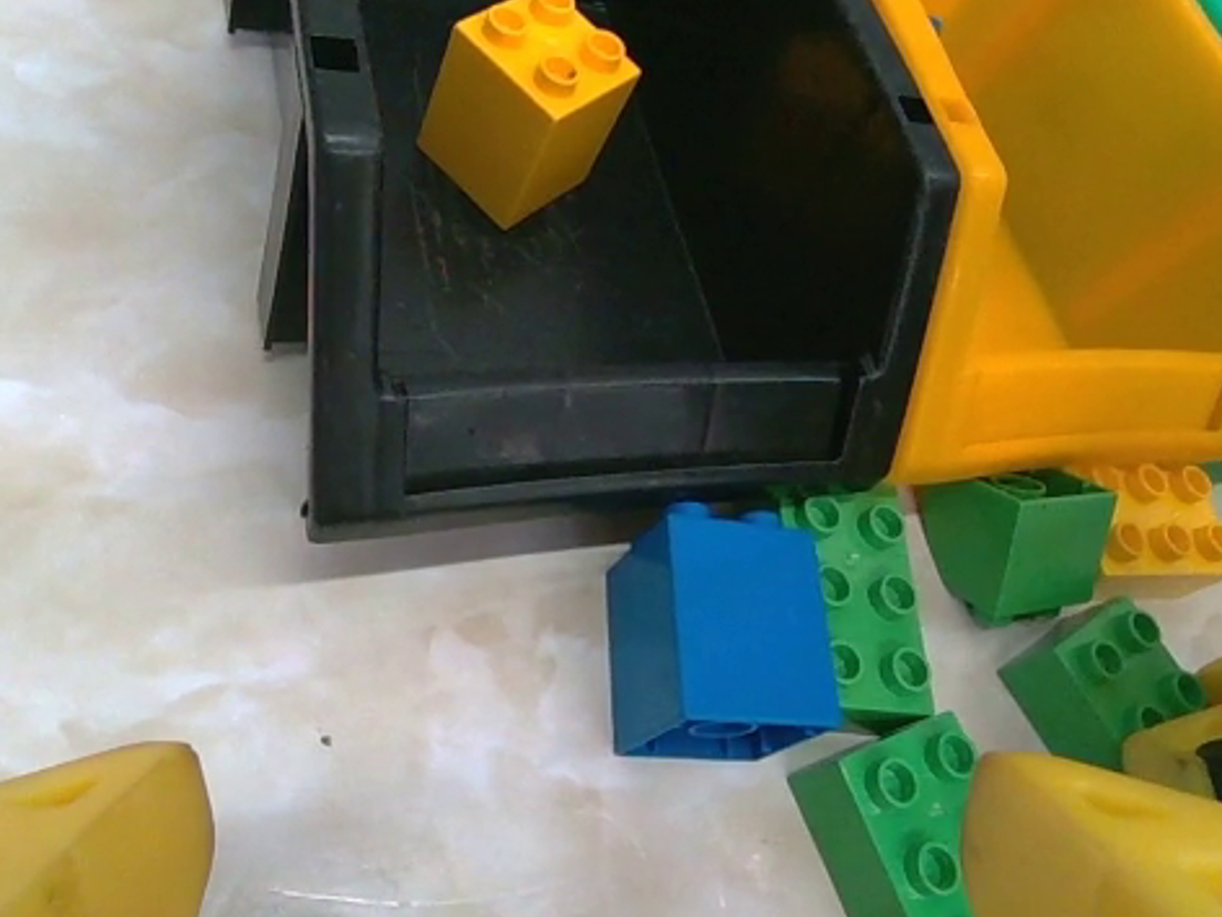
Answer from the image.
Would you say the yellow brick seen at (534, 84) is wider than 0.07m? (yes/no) no
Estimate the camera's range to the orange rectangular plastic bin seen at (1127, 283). 0.284m
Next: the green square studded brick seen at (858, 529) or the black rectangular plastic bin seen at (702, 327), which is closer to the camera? the green square studded brick
